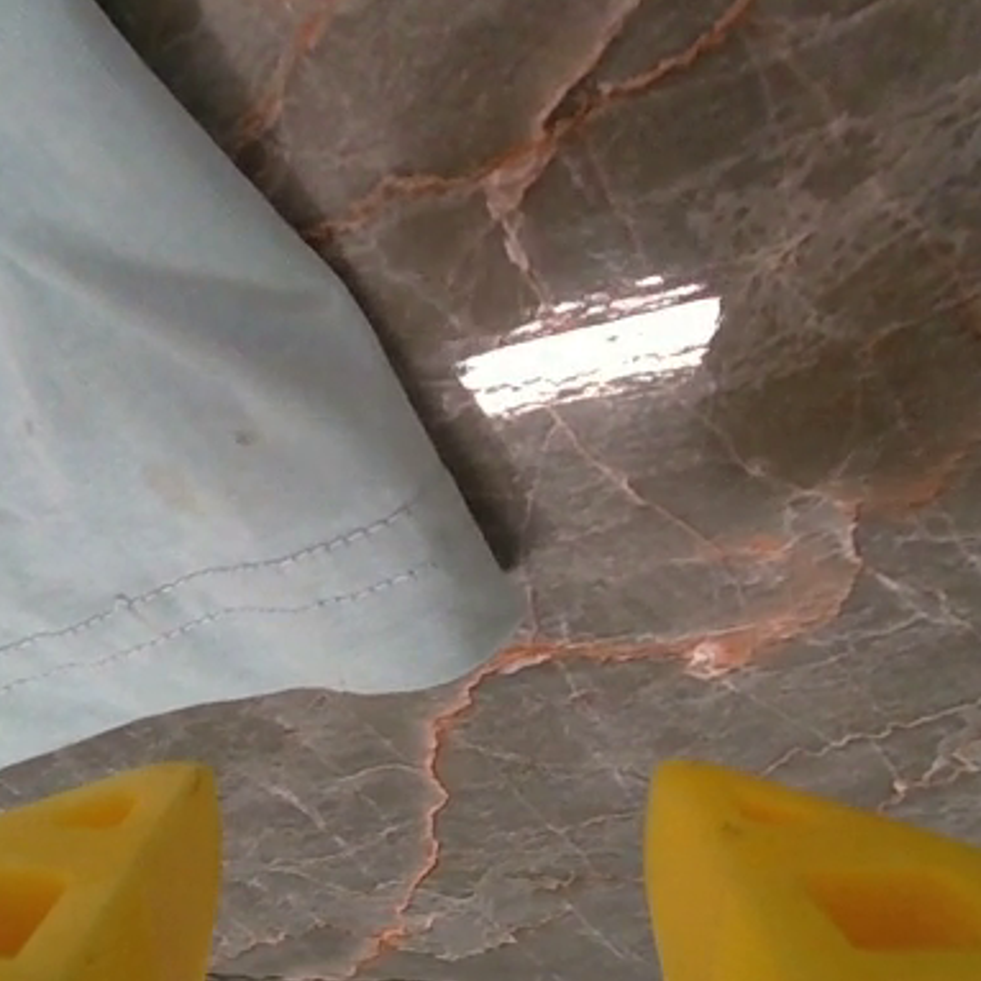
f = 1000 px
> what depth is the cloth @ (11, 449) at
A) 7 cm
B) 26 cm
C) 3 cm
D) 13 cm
D) 13 cm
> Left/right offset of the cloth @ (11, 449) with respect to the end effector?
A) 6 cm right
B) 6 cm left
B) 6 cm left
